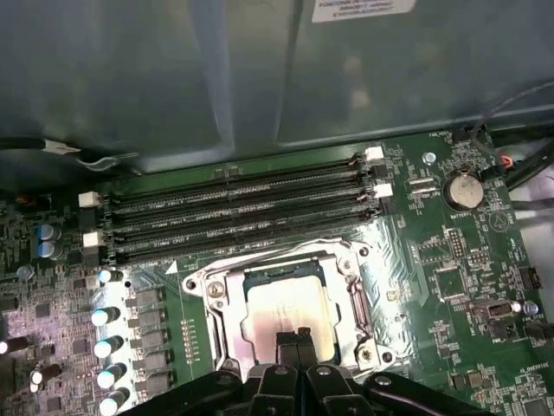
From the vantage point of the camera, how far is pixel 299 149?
7.70 inches

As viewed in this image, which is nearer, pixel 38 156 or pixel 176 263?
pixel 38 156

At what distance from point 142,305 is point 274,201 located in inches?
3.40

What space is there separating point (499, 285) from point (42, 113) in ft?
0.770

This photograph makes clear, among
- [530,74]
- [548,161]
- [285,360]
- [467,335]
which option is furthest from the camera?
[548,161]

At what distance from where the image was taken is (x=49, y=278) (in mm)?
174

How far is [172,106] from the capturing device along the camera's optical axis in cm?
13.3

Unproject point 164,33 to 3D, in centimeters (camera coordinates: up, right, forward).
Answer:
(4.9, -3.1, 9.4)

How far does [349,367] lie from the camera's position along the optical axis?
6.78 inches

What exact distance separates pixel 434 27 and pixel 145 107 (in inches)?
4.11

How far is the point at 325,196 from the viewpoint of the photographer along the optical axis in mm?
191

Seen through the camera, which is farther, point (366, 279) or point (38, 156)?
point (366, 279)

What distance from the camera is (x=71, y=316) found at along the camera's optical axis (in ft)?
0.563

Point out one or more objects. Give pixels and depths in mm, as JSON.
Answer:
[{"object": "round coin battery", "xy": [463, 188], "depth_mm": 195}, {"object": "cpu cover", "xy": [208, 290], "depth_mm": 174}]

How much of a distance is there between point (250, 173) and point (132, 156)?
6.2 centimetres

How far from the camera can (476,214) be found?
0.199 meters

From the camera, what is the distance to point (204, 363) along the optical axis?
172 millimetres

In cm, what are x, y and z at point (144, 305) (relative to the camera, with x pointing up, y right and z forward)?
(-4.7, -6.6, 17.2)
